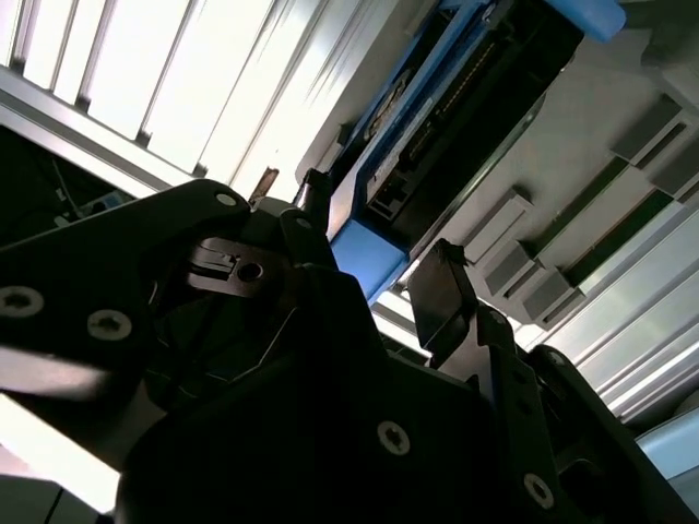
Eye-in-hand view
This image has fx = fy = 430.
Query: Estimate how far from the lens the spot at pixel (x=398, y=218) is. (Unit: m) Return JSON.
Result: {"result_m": 0.123}
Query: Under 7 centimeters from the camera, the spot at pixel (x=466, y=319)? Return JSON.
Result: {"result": false}
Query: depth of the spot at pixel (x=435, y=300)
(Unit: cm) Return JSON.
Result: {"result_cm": 13.6}
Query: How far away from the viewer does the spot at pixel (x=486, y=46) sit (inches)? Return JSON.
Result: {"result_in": 4.0}
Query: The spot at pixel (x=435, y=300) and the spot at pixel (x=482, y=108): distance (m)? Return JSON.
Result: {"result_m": 0.059}
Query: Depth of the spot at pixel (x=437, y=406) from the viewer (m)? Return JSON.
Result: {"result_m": 0.083}
